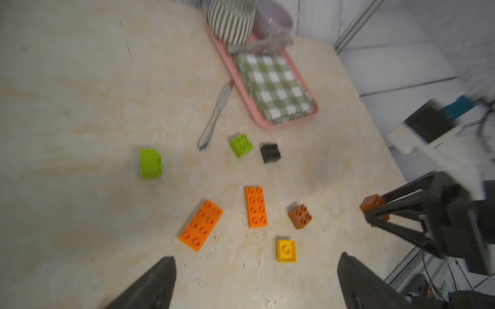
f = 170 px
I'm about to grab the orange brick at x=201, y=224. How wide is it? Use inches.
1.2 in.
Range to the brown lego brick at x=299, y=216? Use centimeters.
31.4 cm.
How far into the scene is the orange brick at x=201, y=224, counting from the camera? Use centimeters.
24.8 cm.
